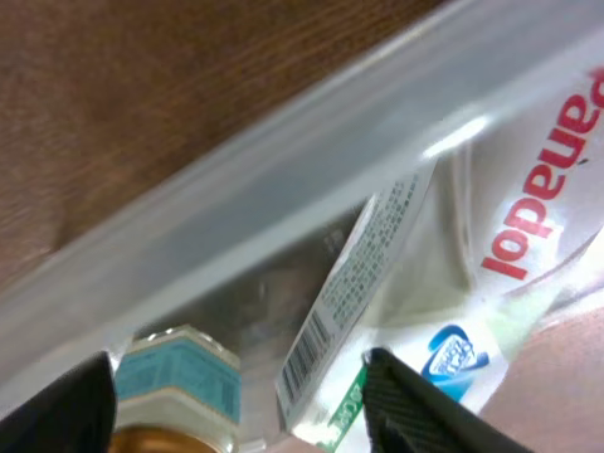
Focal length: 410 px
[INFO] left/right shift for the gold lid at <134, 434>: left 25 millimeters
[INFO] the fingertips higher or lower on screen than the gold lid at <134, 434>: higher
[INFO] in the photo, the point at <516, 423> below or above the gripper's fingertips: below
